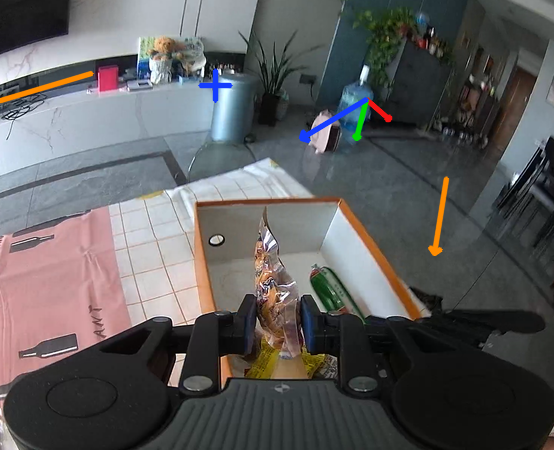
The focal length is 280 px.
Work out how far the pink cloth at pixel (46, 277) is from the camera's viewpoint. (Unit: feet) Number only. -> 1
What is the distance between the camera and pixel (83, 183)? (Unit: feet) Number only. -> 4
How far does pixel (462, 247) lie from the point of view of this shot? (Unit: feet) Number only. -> 4
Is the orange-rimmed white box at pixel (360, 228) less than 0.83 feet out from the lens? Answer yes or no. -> no
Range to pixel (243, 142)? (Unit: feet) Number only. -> 5
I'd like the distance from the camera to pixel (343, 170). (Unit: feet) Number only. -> 5
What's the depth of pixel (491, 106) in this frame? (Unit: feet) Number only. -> 12
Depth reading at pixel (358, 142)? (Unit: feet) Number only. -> 7
